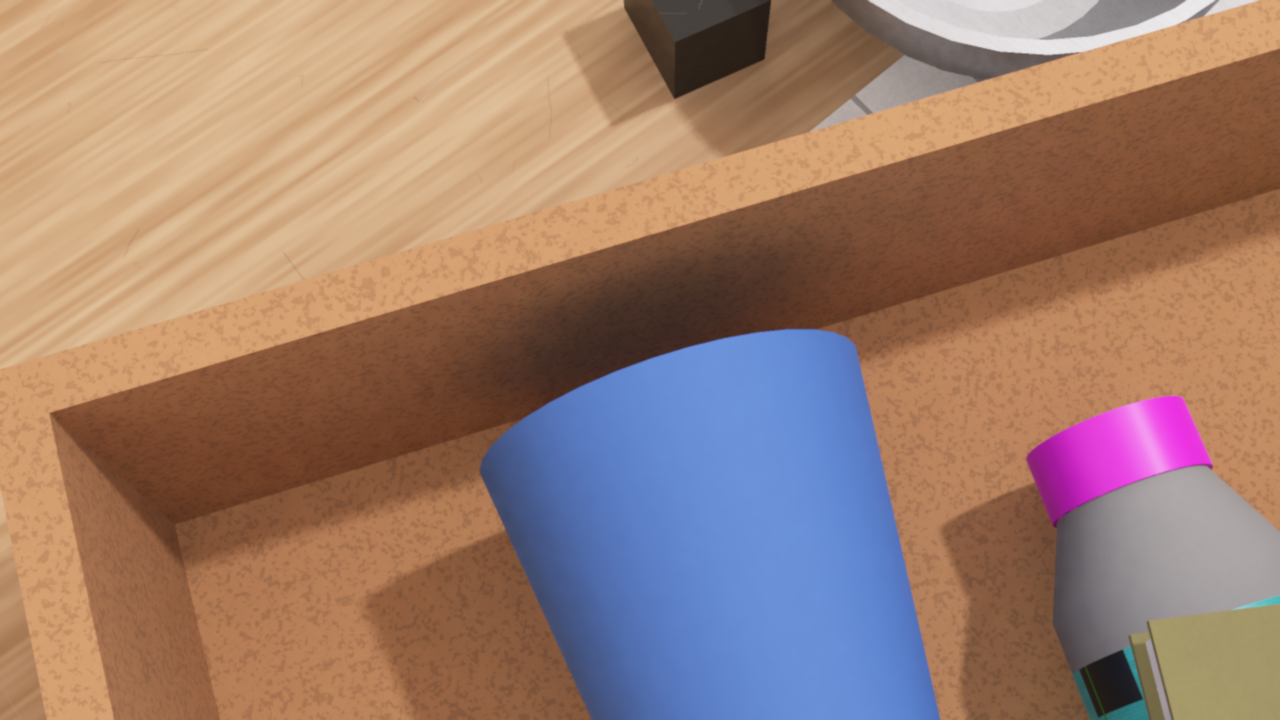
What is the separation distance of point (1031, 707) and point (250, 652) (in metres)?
0.146

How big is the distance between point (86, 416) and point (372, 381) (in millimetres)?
48

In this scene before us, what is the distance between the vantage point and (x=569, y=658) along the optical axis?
0.282 m

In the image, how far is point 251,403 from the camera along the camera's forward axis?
11.30 inches

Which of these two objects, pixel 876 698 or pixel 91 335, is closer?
pixel 876 698

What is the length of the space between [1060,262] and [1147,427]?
0.193 ft

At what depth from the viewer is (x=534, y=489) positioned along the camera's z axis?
27.8cm

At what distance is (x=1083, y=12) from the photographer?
0.365 meters

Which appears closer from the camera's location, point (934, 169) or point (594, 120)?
point (934, 169)

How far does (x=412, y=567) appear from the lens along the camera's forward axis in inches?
12.97

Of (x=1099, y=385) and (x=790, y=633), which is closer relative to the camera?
(x=790, y=633)

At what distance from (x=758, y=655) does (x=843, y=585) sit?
0.018 meters

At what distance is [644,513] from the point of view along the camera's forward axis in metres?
0.267

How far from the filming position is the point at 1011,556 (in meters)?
0.329

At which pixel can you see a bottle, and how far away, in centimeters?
(1143, 541), 29.0 centimeters

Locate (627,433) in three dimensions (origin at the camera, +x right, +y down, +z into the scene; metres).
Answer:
(-0.002, 0.011, 0.269)

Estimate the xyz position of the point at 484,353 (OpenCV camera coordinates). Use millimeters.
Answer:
(-27, -1, 299)

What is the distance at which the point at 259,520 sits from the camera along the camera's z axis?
0.333 meters
